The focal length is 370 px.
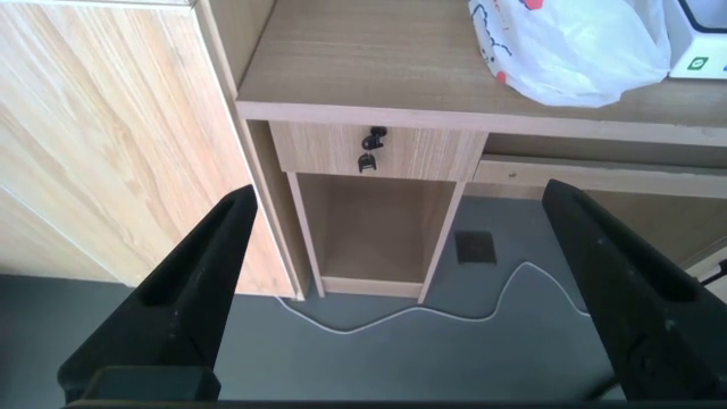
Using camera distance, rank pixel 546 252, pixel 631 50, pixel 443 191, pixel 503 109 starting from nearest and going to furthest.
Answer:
pixel 631 50 → pixel 503 109 → pixel 443 191 → pixel 546 252

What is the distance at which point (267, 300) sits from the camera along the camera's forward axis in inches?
39.53

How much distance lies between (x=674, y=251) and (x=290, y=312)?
88.3 centimetres

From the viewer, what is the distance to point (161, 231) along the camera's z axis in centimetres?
67.9

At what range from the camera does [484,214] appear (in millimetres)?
1187

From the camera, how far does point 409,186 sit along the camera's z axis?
42.96 inches

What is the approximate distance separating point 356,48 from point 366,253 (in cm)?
56.6

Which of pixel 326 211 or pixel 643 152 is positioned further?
pixel 326 211

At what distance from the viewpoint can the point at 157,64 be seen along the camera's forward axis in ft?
1.29

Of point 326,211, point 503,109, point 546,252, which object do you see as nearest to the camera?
point 503,109

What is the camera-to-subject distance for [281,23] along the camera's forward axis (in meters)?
0.52

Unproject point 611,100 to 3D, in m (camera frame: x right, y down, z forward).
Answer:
(0.278, -0.122, 0.410)

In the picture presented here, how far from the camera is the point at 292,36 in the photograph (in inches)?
19.75

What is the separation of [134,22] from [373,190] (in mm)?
772

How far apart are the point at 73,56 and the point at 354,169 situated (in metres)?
0.34

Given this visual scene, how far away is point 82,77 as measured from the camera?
0.41 metres

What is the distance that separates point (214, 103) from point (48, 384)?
884mm

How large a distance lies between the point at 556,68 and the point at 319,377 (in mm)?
805

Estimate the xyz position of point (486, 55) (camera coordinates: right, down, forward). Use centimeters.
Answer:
(15.7, -19.1, 46.0)

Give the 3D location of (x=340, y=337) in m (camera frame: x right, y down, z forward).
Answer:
(-0.049, 0.322, 0.954)

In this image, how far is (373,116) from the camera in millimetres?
434

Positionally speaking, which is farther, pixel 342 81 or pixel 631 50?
pixel 342 81
